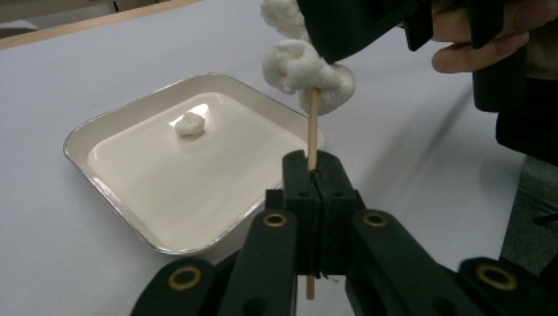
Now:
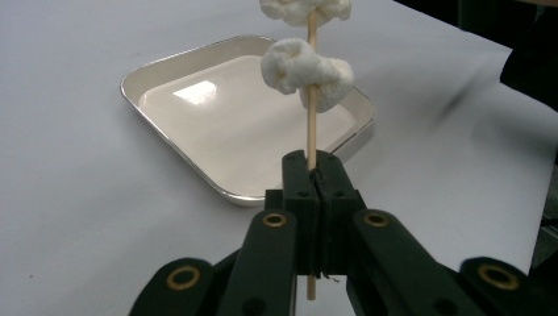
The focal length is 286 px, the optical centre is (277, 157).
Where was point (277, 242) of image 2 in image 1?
on the gripper
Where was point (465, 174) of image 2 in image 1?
[424, 196]
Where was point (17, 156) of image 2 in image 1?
out of view
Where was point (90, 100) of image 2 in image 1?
[41, 159]
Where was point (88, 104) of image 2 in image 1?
[39, 163]
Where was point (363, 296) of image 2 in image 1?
on the gripper
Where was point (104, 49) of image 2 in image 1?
[64, 103]
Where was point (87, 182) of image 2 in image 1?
[25, 248]
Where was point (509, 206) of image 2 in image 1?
[471, 227]
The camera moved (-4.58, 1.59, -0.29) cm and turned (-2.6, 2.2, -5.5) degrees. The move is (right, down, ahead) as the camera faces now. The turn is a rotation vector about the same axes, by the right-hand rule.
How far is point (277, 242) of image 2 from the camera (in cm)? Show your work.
Same point in image 1: it moves with the camera, so can't triangulate
Depth by eye ≈ 6.3 cm
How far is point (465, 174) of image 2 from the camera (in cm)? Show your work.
Same point in image 1: (424, 196)
Lens distortion: small
With the camera's turn undone = (424, 196) rotated by (2.6, -2.2, 5.5) degrees = (406, 195)
Disparity in x = 406 − 465 = -59 px
Pixels from centre = 406 − 277 = 129 px
Depth = (focal length × move right − pixels from centre × move ahead) / disparity = (286 × (-4.58) − 129 × (-0.29)) / (-59) = (-1309.88 − (-37.41)) / (-59) = -1272.47 / (-59) = 21.6 cm
